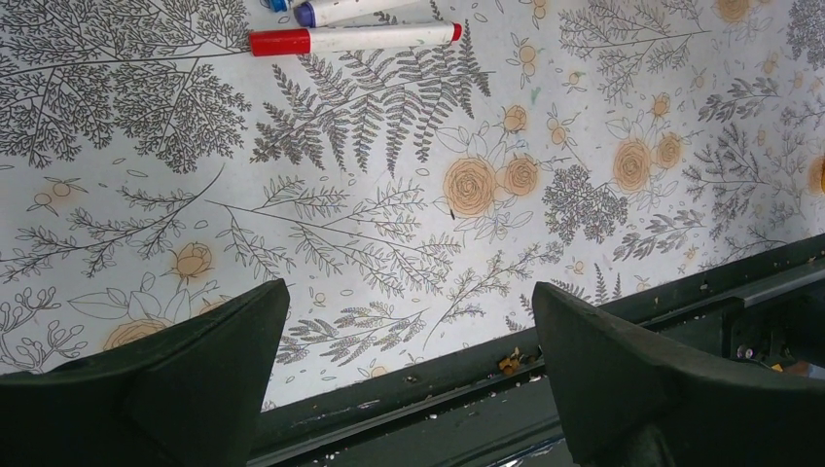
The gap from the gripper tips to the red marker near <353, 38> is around 16 centimetres.
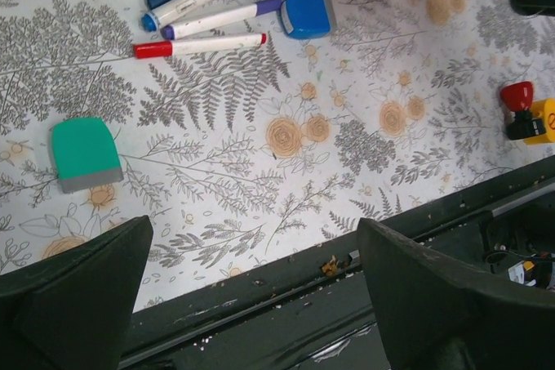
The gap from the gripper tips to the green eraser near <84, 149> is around 17 centimetres.
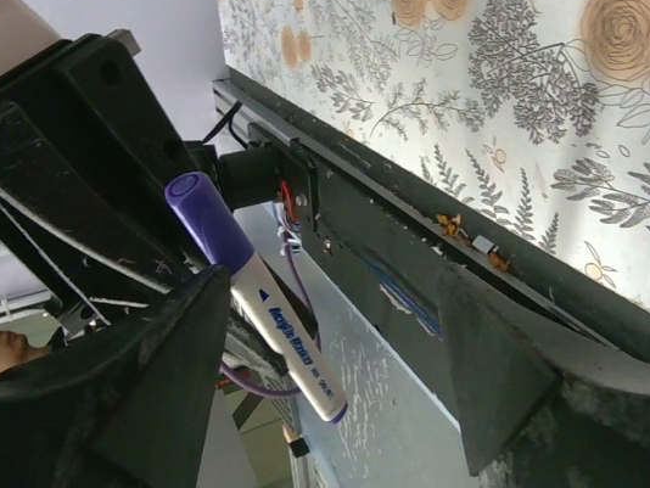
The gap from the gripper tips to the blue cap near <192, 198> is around 4 centimetres.
